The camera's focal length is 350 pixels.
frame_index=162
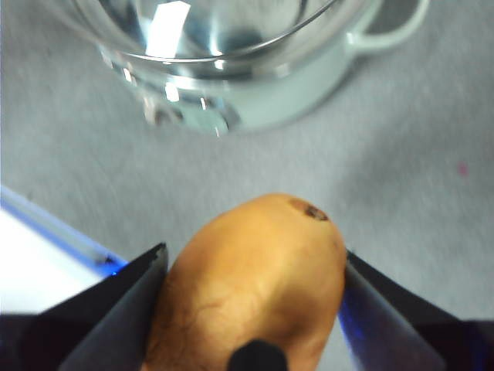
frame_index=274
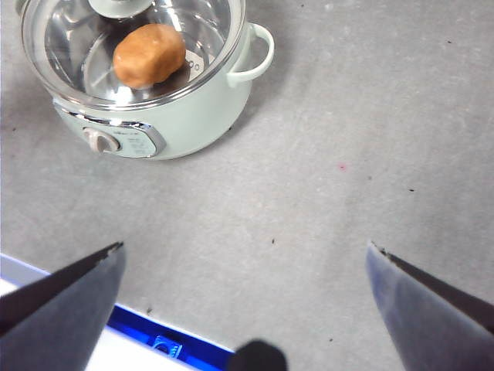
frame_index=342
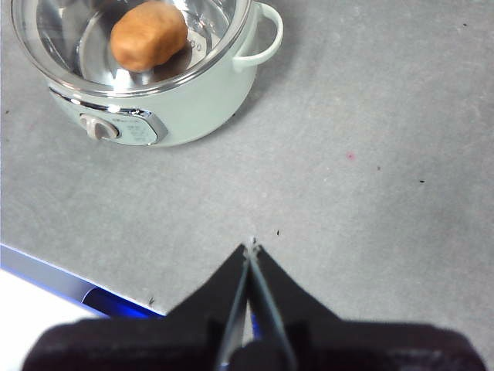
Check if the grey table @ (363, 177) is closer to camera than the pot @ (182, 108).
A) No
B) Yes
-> A) No
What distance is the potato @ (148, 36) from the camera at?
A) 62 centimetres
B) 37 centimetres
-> B) 37 centimetres
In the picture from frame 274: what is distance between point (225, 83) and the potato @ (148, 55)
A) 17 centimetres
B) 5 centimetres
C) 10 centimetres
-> C) 10 centimetres
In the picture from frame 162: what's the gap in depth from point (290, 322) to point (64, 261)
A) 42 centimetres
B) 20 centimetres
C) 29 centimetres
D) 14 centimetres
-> C) 29 centimetres
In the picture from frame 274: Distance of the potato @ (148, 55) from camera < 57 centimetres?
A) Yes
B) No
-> A) Yes
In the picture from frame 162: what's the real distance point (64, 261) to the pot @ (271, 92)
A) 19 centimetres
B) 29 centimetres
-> B) 29 centimetres
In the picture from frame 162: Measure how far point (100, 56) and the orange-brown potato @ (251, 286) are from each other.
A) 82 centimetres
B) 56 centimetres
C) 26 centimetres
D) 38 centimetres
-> D) 38 centimetres
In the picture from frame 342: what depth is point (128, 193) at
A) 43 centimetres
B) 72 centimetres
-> A) 43 centimetres
